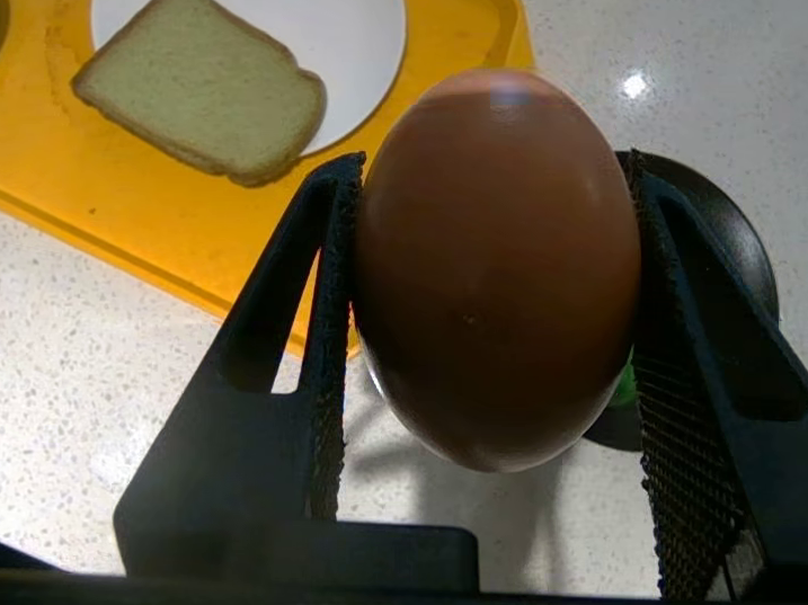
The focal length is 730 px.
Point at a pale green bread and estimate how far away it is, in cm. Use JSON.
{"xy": [195, 79], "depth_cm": 45.4}
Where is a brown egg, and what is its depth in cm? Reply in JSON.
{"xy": [495, 293], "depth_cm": 8.9}
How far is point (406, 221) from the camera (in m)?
0.094
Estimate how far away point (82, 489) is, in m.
0.422
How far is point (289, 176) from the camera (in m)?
0.474
